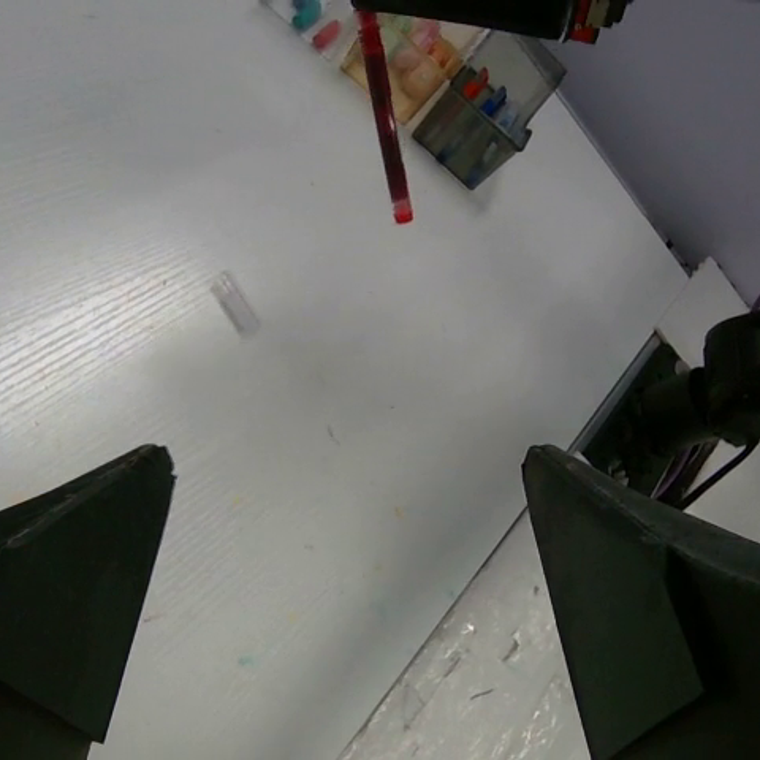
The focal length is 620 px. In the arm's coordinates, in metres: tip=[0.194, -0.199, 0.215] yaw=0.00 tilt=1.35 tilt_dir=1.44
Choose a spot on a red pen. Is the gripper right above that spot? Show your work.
Red pen: pixel (374, 62)
Spot straight below the gripper: (158, 571)
Error right in the picture ~ 0.027 m
Error up in the picture ~ 0.191 m
Picture right, in the arm's axes = (cos(yaw), sin(yaw)) = (cos(0.00), sin(0.00)) = (1.000, 0.000)
Picture up, in the arm's axes = (-sin(yaw), cos(yaw)) = (0.000, 1.000)
Move = error right * picture right + error up * picture up = 0.027 * (1.000, 0.000) + 0.191 * (0.000, 1.000) = (0.027, 0.191) m
Goal = tip + move = (0.194, -0.199) + (0.027, 0.191) = (0.221, -0.008) m
Length of the move = sqrt(0.027**2 + 0.191**2) = 0.193 m
Lined up (within 0.02 m)? 0.193 >= 0.02, so no
